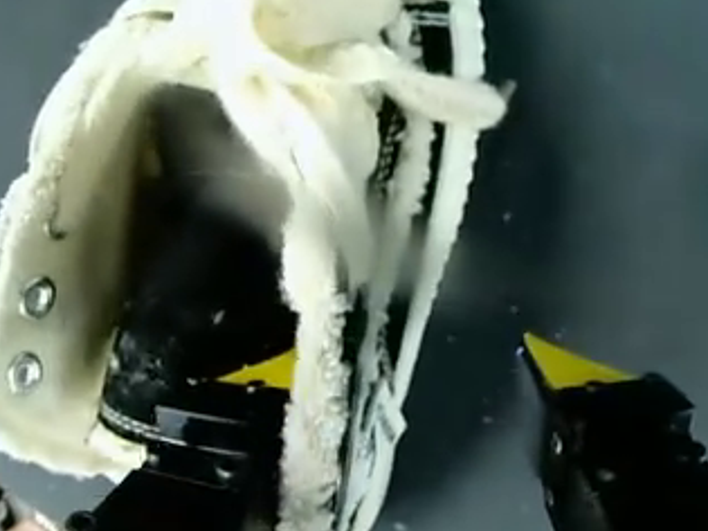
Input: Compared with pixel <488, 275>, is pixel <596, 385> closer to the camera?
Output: yes
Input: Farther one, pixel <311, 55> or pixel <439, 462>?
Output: pixel <439, 462>
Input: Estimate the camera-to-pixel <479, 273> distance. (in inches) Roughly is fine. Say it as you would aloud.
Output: six inches
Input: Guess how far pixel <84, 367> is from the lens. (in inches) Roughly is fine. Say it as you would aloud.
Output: four inches
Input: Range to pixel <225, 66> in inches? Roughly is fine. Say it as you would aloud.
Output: three inches
